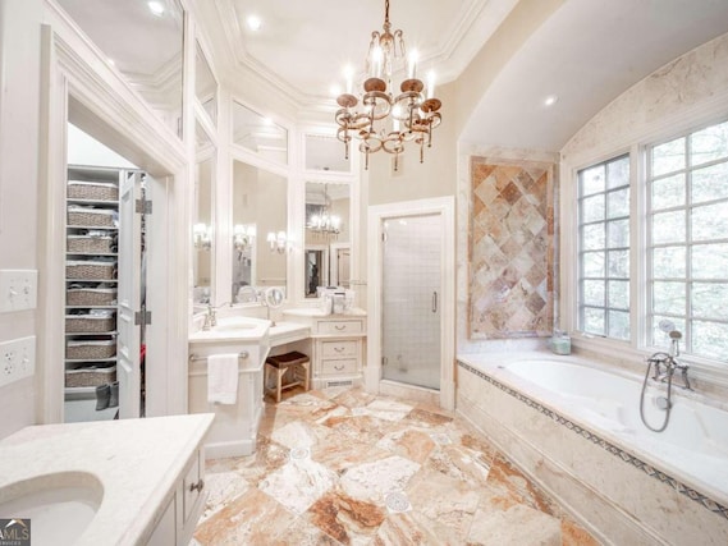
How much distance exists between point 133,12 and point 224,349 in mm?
1946

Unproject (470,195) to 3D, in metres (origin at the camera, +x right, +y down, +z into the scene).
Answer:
(1.01, -0.75, 2.89)

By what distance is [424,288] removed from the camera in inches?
126

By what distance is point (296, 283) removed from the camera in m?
3.57

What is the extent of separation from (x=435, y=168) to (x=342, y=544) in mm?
2932

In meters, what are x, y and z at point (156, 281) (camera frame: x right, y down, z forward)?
(-1.32, 0.06, 1.87)

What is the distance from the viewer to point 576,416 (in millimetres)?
1699

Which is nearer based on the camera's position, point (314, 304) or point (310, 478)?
point (310, 478)

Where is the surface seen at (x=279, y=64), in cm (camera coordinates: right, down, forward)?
(-86, -211, 301)

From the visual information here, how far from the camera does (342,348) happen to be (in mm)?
3377

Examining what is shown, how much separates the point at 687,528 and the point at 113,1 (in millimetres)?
3255

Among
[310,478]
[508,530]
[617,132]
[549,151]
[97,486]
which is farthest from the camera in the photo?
[549,151]

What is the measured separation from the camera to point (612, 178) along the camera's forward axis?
2720mm

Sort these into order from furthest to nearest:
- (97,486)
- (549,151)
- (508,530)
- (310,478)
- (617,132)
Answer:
(549,151) > (617,132) > (310,478) > (508,530) > (97,486)

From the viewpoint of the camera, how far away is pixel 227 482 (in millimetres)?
1848

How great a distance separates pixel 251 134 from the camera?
3194 millimetres

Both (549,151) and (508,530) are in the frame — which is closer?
(508,530)

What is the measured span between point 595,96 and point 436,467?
3.17 meters

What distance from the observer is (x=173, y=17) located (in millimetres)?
1858

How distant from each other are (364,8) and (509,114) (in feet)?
4.91

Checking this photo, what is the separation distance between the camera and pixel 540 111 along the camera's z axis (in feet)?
8.66

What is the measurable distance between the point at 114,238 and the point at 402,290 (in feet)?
9.74

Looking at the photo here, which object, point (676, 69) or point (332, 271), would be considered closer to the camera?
point (676, 69)
